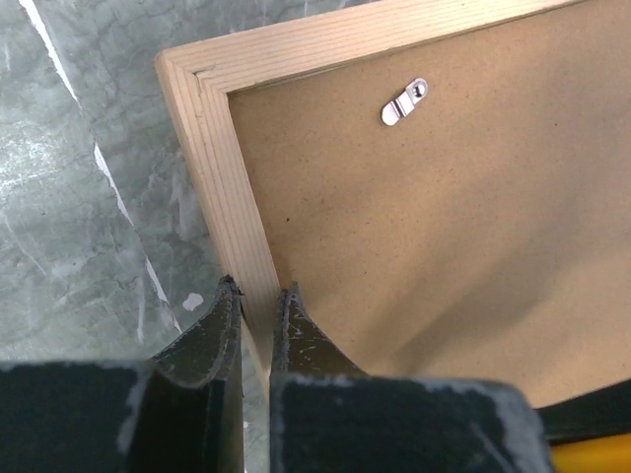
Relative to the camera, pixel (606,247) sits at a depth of 9 inches.
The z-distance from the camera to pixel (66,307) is 5 inches.
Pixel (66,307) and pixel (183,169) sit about 2 inches from each other.
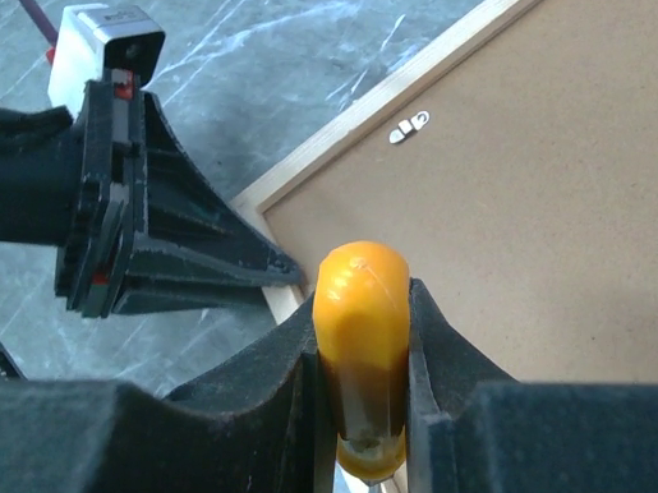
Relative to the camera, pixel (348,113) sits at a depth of 12 inches.
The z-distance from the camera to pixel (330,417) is 4 inches.
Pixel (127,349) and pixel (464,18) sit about 11 inches from each other.
